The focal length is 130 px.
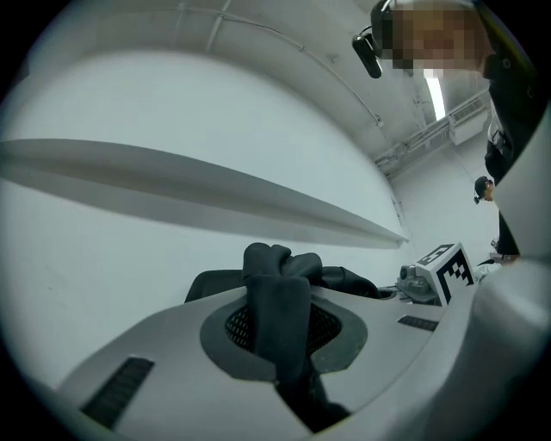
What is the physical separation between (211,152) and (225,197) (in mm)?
178

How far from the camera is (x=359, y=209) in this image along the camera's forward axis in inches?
28.32

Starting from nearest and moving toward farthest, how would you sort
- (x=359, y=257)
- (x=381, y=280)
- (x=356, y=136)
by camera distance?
1. (x=359, y=257)
2. (x=381, y=280)
3. (x=356, y=136)

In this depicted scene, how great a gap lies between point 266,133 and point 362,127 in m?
2.001

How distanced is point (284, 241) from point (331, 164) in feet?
1.835

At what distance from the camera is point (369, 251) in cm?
95.4

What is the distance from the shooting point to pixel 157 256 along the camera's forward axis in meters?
0.286

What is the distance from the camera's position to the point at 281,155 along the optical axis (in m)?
0.484

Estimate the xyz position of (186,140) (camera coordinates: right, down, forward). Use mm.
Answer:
(-252, -223, 288)

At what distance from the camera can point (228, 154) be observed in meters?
0.349

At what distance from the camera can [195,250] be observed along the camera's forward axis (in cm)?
35.3

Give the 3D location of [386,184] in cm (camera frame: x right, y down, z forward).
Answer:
(195.6, -63.4, 187.2)

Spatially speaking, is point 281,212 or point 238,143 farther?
point 281,212

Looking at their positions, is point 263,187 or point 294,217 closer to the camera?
point 263,187

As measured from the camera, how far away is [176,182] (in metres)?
0.363

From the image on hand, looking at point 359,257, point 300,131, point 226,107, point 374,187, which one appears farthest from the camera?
point 374,187

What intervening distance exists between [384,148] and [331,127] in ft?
5.074

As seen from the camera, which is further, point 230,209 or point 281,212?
point 281,212

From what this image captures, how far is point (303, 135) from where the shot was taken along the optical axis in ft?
2.222

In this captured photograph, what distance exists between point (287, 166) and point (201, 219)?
0.363 metres

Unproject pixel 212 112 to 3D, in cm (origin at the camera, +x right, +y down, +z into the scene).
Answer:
(-23.8, -40.0, 37.0)

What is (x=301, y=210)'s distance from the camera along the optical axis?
60.6cm

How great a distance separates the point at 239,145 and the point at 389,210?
1781 millimetres
